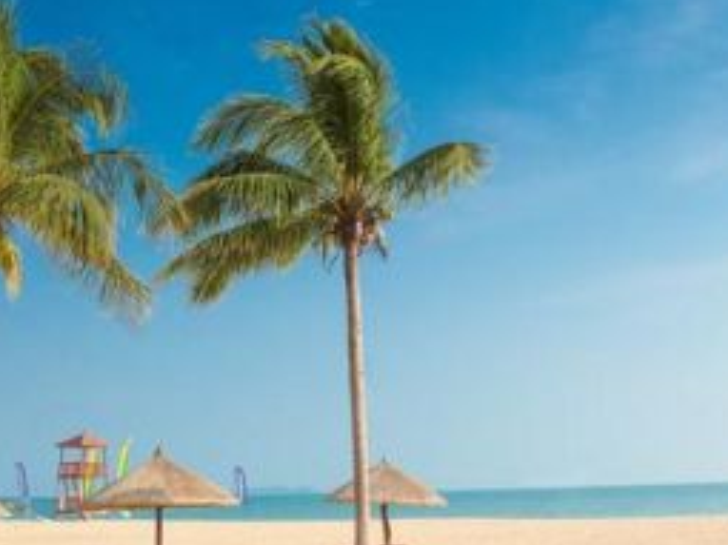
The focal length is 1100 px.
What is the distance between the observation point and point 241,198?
1518cm

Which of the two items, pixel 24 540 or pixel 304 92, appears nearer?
pixel 304 92

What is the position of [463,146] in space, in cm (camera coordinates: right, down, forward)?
(140, -177, 1527)

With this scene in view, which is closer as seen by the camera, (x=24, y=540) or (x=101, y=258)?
(x=101, y=258)

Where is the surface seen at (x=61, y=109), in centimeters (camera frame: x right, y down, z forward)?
(-369, -200, 1338)

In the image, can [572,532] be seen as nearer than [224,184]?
No

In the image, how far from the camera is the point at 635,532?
31.5 m

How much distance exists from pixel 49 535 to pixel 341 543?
1415cm

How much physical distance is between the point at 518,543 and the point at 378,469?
8.02 meters

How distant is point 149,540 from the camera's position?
3601 centimetres

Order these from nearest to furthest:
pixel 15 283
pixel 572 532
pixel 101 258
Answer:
pixel 101 258 < pixel 15 283 < pixel 572 532

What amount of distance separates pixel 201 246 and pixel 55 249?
2.92 m

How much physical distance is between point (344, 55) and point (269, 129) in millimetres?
1543

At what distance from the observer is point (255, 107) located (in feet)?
50.4

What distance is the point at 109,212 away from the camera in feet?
44.4

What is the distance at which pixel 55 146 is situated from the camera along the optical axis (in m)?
13.3

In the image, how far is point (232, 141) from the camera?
1563 cm

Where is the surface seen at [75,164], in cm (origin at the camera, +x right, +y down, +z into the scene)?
(-350, -133, 1336)

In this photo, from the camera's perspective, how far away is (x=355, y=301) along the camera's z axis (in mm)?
15781

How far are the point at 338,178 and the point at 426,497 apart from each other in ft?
28.6

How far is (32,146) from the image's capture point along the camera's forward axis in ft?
42.9

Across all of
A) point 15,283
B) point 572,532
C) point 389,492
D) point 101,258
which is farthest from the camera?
point 572,532

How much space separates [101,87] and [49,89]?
73cm
